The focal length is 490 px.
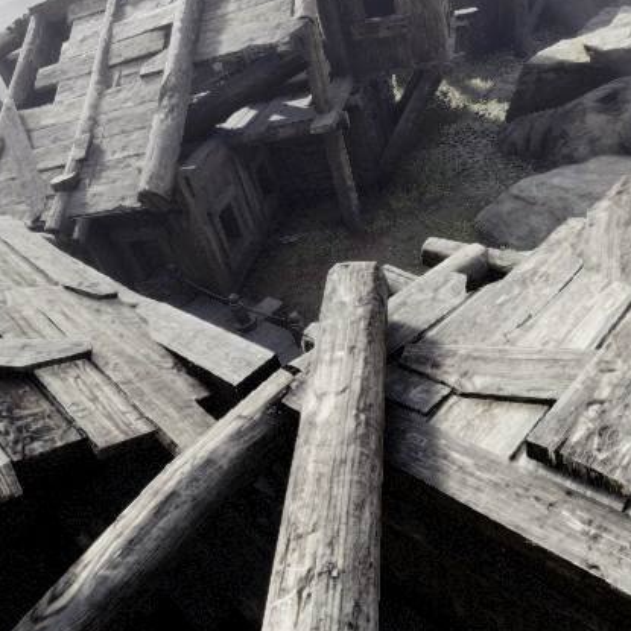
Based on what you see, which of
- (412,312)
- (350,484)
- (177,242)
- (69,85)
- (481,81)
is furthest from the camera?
(481,81)

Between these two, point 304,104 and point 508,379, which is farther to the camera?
point 304,104

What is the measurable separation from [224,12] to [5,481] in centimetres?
1032

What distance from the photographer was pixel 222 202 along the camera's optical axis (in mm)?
10698

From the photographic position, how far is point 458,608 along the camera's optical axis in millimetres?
3735

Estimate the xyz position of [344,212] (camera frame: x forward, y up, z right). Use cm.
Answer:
(1153, 235, 68)

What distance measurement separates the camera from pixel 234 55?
9.67 metres

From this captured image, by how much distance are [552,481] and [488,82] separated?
18527 millimetres

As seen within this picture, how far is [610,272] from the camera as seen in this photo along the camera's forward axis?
3.74m

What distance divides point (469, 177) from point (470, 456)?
37.2 feet

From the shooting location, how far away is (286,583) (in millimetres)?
1767

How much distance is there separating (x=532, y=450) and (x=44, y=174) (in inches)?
424

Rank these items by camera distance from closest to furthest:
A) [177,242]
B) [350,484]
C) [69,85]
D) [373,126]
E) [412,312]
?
1. [350,484]
2. [412,312]
3. [177,242]
4. [69,85]
5. [373,126]

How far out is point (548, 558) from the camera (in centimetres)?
203

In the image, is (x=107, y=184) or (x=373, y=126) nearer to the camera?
(x=107, y=184)

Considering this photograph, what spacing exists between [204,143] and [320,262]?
3.51 metres

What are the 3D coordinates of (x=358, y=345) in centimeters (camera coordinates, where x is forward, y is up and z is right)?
(271, -18, 24)

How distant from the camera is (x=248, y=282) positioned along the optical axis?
1136 cm

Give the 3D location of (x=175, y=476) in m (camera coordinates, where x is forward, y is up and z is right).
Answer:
(2.65, -0.90, -0.77)

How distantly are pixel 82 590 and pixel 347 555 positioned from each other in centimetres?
142

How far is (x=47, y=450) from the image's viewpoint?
272 cm

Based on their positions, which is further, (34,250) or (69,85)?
(69,85)

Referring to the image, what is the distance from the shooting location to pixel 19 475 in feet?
8.86
